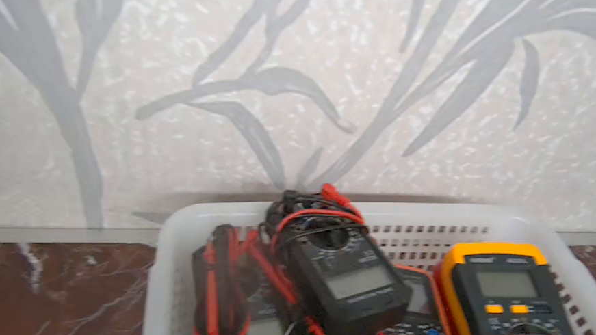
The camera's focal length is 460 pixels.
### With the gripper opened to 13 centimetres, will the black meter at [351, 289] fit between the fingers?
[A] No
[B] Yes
B

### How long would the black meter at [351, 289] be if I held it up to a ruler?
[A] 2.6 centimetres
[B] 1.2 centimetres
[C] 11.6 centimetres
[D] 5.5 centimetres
C

